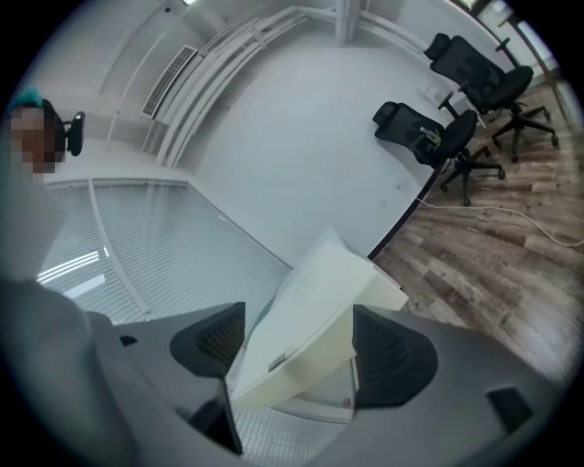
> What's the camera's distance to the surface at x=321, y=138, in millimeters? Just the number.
1223
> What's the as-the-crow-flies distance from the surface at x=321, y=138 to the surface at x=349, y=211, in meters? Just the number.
0.815
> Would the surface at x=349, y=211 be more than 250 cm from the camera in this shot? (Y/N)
N.
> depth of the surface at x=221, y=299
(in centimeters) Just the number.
65.6
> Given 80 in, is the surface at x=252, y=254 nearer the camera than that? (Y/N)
Y.
